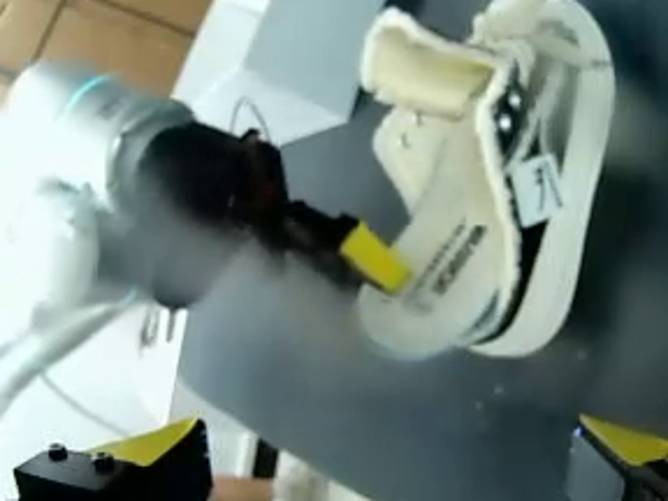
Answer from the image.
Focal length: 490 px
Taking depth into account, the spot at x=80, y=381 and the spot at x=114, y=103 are 145.0 centimeters apart.
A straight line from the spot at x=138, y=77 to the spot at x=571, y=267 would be 152.9 centimeters long.
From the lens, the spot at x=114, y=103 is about 32.0 centimeters away.
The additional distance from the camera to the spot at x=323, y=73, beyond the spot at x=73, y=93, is 20.2 centimeters.
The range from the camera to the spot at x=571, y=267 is 26.0 centimeters.
